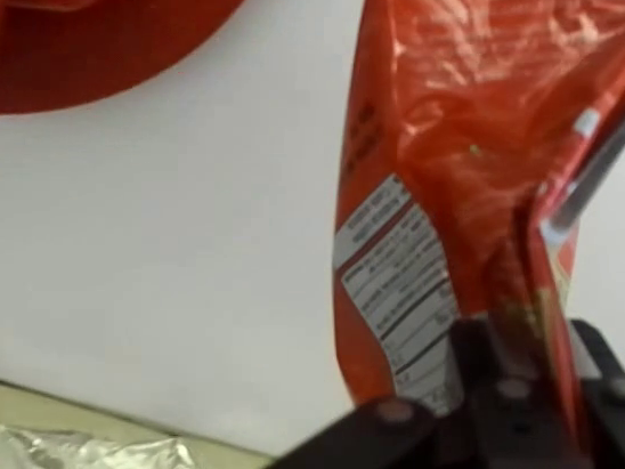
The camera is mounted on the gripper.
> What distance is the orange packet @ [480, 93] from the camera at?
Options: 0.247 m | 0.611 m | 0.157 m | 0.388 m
0.157 m
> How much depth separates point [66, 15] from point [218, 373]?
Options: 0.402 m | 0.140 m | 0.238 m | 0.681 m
0.140 m
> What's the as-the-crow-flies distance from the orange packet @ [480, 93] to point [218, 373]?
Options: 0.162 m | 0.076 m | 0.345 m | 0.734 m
0.345 m
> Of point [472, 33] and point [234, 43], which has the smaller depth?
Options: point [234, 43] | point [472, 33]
point [472, 33]
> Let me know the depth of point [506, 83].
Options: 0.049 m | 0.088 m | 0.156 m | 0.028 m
0.156 m
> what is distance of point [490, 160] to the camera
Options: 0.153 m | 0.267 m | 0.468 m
0.153 m
